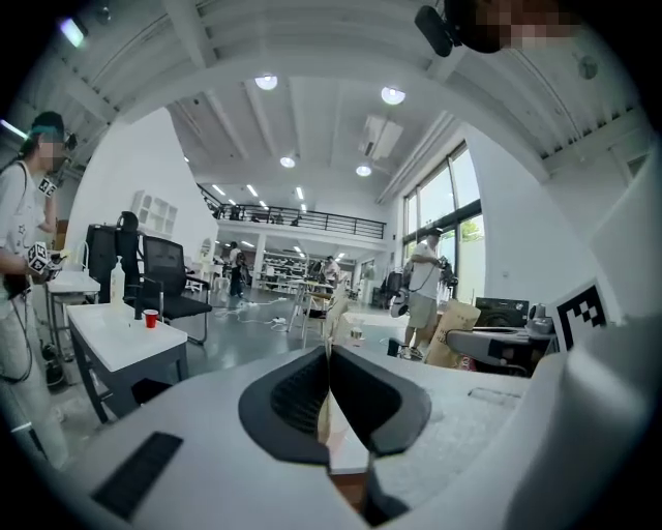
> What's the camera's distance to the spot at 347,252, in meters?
6.65 m
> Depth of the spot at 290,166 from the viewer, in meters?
4.77 m
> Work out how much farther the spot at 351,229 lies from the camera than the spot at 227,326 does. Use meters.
4.28 m
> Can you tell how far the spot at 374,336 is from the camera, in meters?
2.38 m
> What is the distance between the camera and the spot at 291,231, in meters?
5.82 m
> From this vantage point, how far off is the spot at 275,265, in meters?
5.90 m
